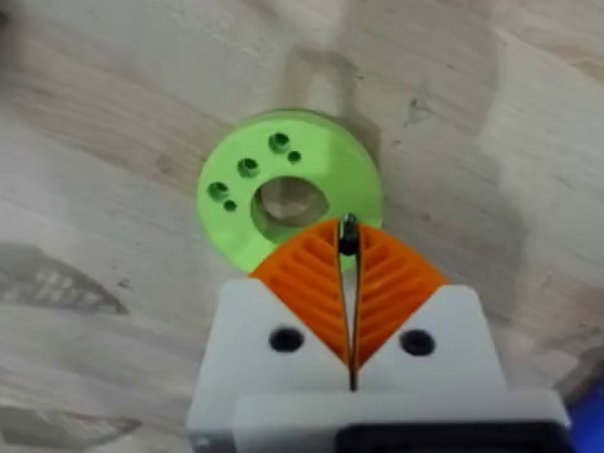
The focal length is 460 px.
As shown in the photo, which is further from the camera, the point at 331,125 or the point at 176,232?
the point at 176,232

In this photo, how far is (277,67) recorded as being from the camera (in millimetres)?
205

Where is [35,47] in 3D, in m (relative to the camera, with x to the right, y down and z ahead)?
(-0.116, -0.079, 0.210)

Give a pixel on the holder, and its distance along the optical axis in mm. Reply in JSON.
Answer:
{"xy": [290, 189], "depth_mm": 232}

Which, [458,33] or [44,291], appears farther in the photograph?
[44,291]

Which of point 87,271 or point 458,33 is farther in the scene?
point 87,271

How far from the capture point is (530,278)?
0.251m

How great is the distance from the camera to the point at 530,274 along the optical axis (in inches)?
9.83

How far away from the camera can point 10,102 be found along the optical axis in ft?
0.737

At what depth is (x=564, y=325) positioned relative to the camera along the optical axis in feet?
0.872

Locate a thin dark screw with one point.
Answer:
(346, 235)

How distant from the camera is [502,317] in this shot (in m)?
0.267

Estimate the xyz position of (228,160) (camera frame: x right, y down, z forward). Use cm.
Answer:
(-3.3, -3.0, 20.9)

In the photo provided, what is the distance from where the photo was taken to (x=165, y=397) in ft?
1.060

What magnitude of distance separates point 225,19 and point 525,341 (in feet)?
0.804

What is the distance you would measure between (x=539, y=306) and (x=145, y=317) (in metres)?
0.235

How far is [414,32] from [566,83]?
73 millimetres

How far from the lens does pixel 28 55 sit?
21.2 centimetres

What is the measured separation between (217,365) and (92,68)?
162 millimetres
